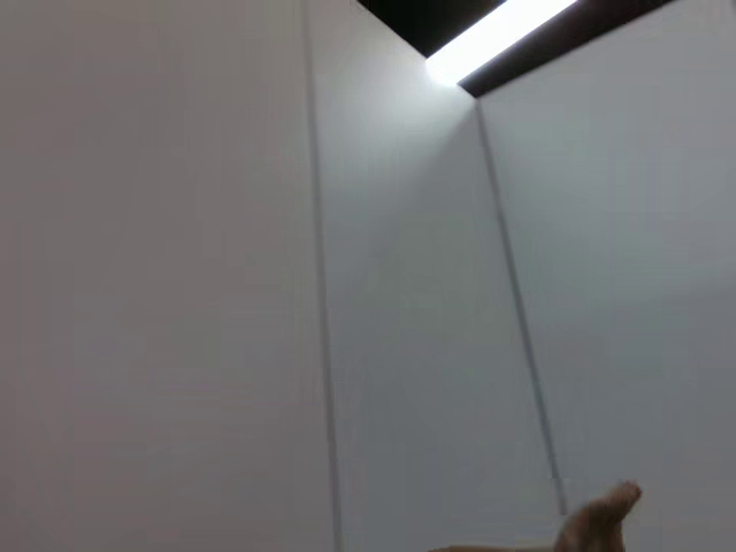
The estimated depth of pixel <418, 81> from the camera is 40.3 inches.
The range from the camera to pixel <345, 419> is 26.6 inches.
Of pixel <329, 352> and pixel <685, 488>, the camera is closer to pixel <329, 352>.
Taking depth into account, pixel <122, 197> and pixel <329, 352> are 9.8 inches apart.
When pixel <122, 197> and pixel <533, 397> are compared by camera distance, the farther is pixel <533, 397>.
